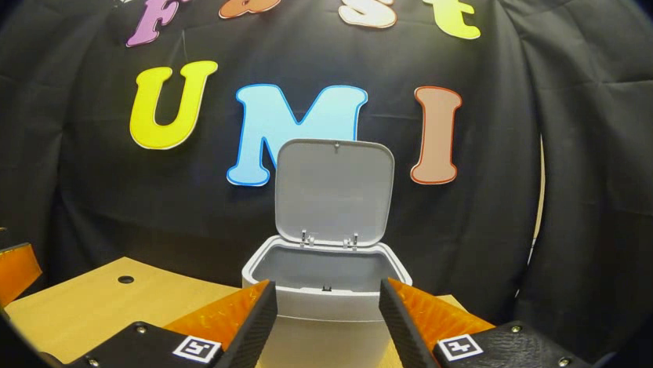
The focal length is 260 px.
Okay, the bin at 325,350 versus point 208,60: which one's closer to the camera? -> the bin at 325,350
Find the distance between point 215,167 and the bin at 325,350. -> 54.4 centimetres
Estimate how far from the lens point 215,167 is. -> 60.9 centimetres
Guess how far point 374,154 is from the lens. -> 38.8 centimetres
